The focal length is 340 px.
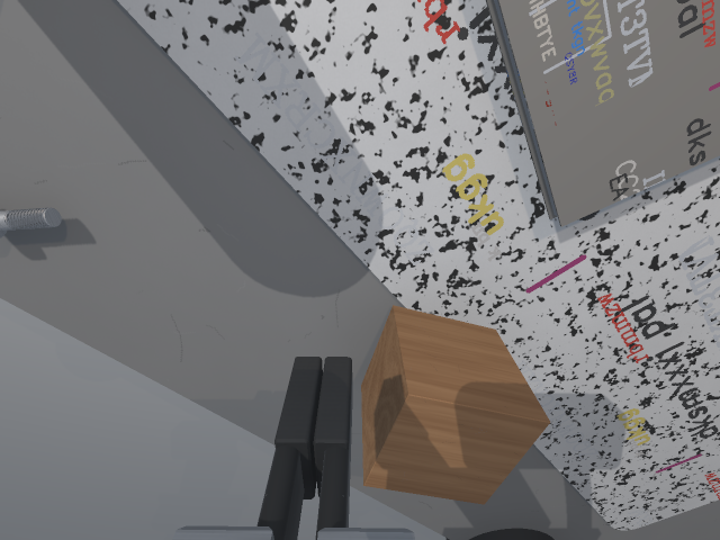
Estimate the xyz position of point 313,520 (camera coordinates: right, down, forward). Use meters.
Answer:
(-0.202, 1.080, 1.464)

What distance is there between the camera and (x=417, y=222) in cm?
14.5

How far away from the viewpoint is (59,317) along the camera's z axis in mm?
168

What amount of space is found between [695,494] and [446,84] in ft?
1.099

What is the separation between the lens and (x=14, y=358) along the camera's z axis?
1.023 m

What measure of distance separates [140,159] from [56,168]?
0.034 meters

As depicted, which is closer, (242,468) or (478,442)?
(478,442)

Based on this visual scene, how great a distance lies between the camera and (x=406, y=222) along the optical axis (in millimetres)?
145

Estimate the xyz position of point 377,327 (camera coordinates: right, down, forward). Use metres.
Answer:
(0.009, 0.030, 0.174)

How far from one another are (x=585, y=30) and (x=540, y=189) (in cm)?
5.4

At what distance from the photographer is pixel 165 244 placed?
151 millimetres

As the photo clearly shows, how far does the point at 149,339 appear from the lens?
175mm

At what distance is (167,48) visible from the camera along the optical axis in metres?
0.115

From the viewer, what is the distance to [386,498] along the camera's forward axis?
24.5 cm

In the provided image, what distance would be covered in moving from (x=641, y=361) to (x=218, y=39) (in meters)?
0.248

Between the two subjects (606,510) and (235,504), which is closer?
(606,510)

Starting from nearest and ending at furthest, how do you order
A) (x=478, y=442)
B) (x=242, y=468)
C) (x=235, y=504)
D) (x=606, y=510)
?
(x=478, y=442) → (x=606, y=510) → (x=242, y=468) → (x=235, y=504)
